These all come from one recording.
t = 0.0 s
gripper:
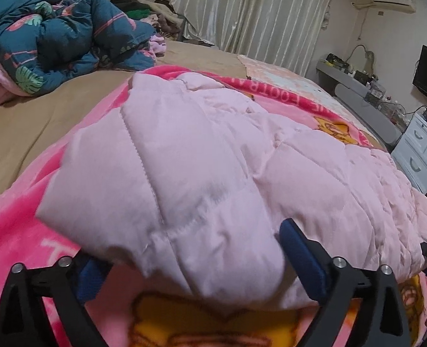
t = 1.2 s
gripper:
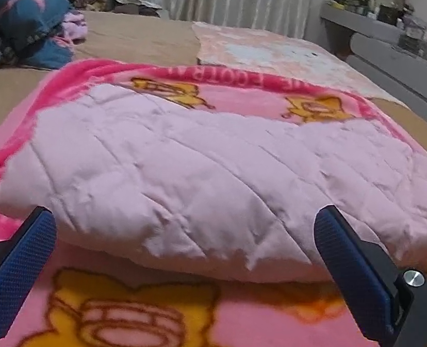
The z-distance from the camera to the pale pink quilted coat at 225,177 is 30 centimetres.
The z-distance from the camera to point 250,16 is 272 centimetres.
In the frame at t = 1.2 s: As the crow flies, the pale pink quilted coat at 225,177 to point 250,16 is 285 centimetres.
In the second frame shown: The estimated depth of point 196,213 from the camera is 27 centimetres.
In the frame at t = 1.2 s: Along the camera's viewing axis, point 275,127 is 47 centimetres out.
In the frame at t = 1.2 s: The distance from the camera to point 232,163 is 32 centimetres.
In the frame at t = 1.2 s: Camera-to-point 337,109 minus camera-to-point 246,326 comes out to 53 centimetres.
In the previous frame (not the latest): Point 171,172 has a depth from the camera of 9 centimetres.
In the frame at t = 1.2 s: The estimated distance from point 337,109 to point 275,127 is 43 centimetres.
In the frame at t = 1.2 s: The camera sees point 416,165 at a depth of 41 centimetres.
